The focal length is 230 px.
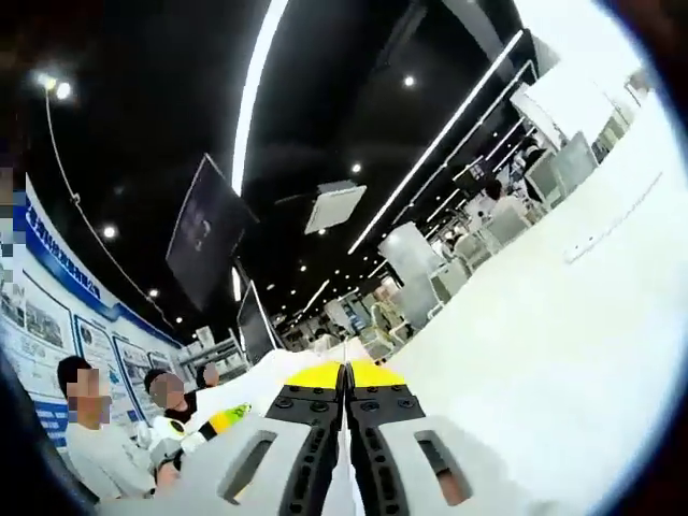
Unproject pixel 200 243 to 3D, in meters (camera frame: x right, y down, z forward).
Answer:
(-0.545, -0.066, 0.733)

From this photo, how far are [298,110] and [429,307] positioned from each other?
8.245 feet

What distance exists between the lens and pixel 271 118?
6.370 feet

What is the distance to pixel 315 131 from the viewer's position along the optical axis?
2.40m

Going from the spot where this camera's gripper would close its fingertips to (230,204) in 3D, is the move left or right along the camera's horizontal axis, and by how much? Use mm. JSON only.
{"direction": "left", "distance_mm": 370}

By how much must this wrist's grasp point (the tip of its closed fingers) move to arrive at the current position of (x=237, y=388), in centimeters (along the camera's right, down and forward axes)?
(-14.9, 10.8, 10.5)

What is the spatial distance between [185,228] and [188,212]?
0.08 meters

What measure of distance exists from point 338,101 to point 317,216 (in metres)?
1.76

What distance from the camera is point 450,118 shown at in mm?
3032

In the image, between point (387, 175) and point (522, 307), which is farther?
point (387, 175)

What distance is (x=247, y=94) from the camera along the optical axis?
1.24 metres

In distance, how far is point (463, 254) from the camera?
3117 millimetres

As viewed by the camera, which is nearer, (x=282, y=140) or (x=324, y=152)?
(x=282, y=140)

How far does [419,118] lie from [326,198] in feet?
6.72

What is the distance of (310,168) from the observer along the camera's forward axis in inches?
114.39

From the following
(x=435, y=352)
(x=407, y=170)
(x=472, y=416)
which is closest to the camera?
(x=472, y=416)

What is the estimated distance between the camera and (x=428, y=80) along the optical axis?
229.3cm

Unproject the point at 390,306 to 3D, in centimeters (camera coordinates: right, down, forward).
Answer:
(56.7, 56.4, 269.7)

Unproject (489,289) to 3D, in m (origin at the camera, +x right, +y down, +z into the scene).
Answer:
(0.355, 0.070, 0.469)

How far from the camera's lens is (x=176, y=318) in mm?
3728

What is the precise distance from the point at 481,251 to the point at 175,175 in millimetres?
4136

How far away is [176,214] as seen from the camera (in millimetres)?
2245

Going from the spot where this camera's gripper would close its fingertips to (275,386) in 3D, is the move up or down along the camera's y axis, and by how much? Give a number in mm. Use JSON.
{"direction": "down", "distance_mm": 89}

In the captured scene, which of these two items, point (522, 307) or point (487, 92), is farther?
point (487, 92)

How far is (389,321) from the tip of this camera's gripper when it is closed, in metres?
2.46

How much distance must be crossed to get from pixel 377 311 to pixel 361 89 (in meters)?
2.63

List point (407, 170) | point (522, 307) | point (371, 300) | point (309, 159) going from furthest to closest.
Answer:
point (371, 300)
point (407, 170)
point (309, 159)
point (522, 307)
